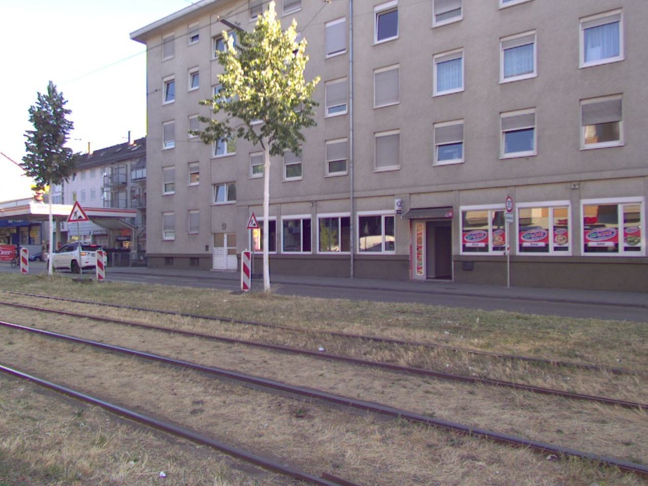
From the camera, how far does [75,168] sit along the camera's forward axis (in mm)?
19166

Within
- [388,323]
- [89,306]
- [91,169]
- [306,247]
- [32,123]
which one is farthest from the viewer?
[91,169]

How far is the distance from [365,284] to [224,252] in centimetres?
1007

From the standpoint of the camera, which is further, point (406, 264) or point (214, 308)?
point (406, 264)

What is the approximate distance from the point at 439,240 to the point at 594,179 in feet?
23.8

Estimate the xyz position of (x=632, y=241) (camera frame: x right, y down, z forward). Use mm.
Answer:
(9714, -57, 17839)

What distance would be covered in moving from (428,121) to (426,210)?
3.49 meters

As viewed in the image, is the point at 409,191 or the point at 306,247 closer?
the point at 409,191

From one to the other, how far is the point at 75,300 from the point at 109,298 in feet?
2.96

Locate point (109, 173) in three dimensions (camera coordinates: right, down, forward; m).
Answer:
(-26.21, -8.21, 59.66)

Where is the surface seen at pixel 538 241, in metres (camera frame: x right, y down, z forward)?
(7.48, -0.07, 19.30)

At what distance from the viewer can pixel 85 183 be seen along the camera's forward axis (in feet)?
206

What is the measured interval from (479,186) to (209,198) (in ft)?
47.6

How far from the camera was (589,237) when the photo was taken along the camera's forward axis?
18.5 metres

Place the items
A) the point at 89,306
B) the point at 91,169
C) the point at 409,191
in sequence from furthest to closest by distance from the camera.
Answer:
the point at 91,169, the point at 409,191, the point at 89,306

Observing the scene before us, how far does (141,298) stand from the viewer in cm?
1353

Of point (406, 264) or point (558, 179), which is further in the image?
point (406, 264)

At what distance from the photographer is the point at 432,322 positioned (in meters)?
9.19

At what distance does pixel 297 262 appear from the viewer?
24.8m

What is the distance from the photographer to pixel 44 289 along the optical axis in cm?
1587

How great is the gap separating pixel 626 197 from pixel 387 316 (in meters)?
11.9

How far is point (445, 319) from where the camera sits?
31.3 ft

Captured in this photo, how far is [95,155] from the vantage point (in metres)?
68.9
